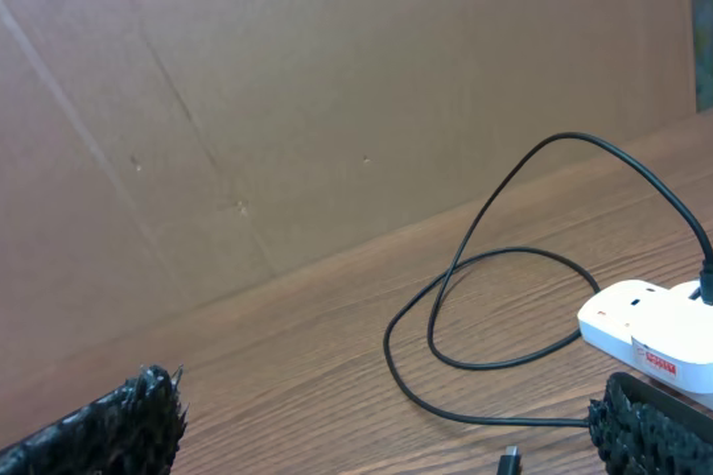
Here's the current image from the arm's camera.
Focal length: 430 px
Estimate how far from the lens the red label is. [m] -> 0.254m
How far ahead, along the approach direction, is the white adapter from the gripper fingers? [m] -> 0.116m
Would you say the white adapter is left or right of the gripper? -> Right
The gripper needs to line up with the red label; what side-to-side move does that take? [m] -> Right: 0.154m
